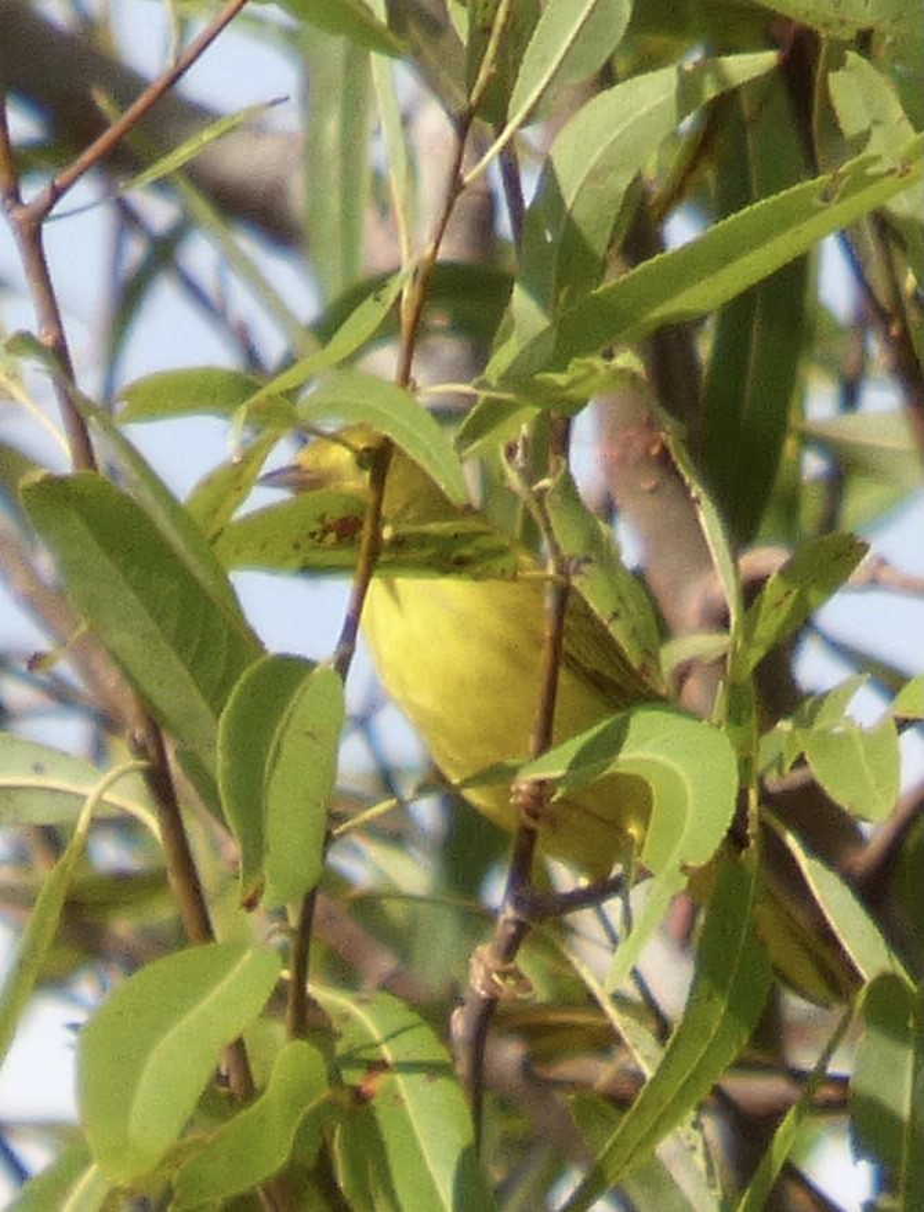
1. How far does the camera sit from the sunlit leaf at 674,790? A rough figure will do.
48 cm
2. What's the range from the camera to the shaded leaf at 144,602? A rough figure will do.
49 cm
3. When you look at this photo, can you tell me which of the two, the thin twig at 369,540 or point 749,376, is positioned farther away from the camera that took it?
point 749,376
